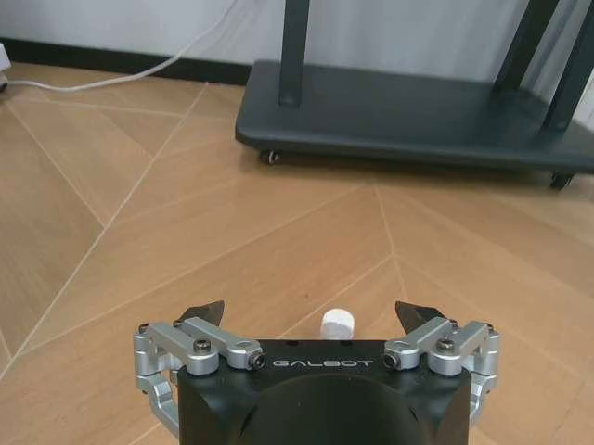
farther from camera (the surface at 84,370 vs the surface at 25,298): surface at 25,298
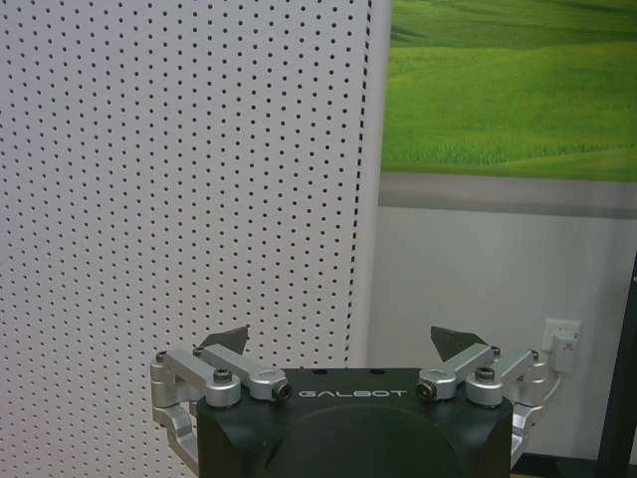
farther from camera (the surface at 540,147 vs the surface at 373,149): surface at 540,147
